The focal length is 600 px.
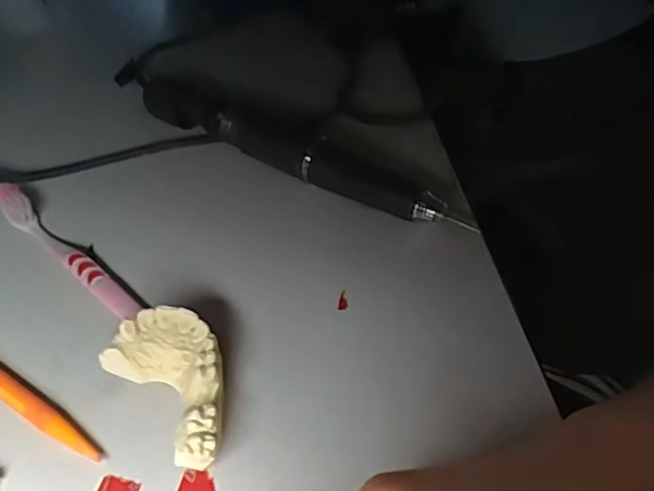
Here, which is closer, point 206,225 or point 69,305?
point 69,305

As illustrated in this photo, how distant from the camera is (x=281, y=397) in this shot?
0.25 meters

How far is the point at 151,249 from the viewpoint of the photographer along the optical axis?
0.30 meters

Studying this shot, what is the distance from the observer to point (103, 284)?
0.920 ft

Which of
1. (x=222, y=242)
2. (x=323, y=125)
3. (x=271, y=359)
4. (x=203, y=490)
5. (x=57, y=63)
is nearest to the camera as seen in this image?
(x=203, y=490)

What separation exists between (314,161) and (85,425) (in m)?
0.17

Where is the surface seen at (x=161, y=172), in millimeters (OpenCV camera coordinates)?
(-94, -41, 338)

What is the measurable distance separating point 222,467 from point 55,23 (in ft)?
1.29

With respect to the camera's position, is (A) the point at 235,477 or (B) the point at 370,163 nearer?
(A) the point at 235,477

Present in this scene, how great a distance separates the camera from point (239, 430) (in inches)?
9.39

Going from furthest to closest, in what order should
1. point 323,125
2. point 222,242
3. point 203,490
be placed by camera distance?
point 323,125 → point 222,242 → point 203,490

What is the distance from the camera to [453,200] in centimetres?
30.7

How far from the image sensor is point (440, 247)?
0.957 feet

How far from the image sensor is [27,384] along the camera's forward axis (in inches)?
10.04

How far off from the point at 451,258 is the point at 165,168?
0.17 meters

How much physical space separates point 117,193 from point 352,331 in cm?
15.7

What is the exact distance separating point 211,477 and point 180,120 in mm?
209

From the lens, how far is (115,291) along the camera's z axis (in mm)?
278

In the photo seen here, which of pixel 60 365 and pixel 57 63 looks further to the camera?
pixel 57 63

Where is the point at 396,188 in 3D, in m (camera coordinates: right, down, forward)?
(0.035, -0.029, 0.298)

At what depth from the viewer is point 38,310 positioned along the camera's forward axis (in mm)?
278

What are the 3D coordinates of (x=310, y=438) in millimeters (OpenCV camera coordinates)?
(-7, 77, 237)

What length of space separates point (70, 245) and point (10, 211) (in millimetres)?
40
